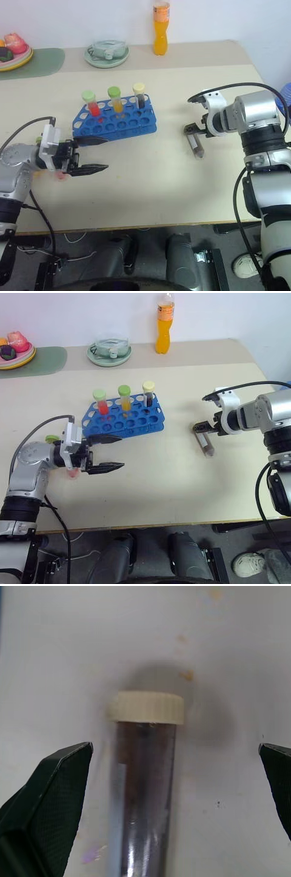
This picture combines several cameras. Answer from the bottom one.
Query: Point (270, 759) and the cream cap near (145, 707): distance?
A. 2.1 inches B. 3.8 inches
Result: A.
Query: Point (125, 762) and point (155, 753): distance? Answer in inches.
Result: 0.6 inches.
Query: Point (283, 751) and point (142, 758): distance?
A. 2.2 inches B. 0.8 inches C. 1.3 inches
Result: A.
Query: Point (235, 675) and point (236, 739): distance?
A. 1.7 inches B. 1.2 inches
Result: B.
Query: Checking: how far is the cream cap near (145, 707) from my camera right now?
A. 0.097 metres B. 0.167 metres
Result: A.
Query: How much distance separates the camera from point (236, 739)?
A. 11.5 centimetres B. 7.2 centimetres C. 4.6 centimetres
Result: A.
